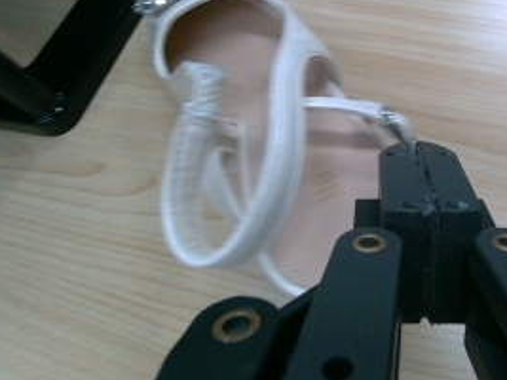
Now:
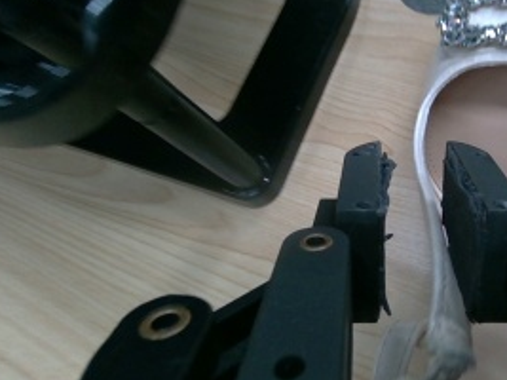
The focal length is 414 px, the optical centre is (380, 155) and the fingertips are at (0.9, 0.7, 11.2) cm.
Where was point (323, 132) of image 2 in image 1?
[122, 75]
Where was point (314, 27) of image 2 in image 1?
out of view
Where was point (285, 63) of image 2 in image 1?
[87, 23]
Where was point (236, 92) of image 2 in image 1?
[41, 48]
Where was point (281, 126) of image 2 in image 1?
[79, 69]
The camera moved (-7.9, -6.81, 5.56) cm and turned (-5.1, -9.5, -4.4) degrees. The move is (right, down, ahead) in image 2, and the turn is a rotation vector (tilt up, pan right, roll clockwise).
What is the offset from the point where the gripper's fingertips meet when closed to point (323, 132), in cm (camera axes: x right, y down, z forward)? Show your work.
Same point in image 1: (122, 75)
Lens distortion: small
Without the rotation = (122, 75) rotated by (5.1, 9.5, 4.4) degrees = (212, 28)
Disparity in x = 212 - 323 = -111 px
Pixels from centre = 212 - 380 = -168 px
Depth = (focal length * move right - pixels from centre * move ahead) / disparity = (414 * (-7.9) - (-168) * 5.56) / (-111) = (-3270.6 - (-934.08)) / (-111) = -2336.52 / (-111) = 21.0 cm
Right of the camera = (x - centre x) * depth / focal length = (323 - 380) * 21.0 / 414 = -2.9 cm
Down from the camera = (y - centre y) * depth / focal length = (132 - 155) * 21.0 / 414 = -1.2 cm
Offset = (right, down, depth) - fingertips = (-2.9, -1.2, 21.0) - (0.9, 0.7, 11.2) = (-3.8, -1.9, 9.8) cm
If I closed now, would that point be between the fingertips? no
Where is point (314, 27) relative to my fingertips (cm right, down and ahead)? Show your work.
Same point in image 1: out of view, so can't triangulate
Estimated depth: about 21.6 cm
Right of the camera = (x - centre x) * depth / focal length = (314 - 380) * 21.6 / 414 = -3.4 cm
Down from the camera = (y - centre y) * depth / focal length = (27 - 155) * 21.6 / 414 = -6.7 cm
Offset = (right, down, depth) - fingertips = (-3.4, -6.7, 21.6) - (0.9, 0.7, 11.2) = (-4.3, -7.4, 10.4) cm
If I closed now, would that point be between the fingertips? no
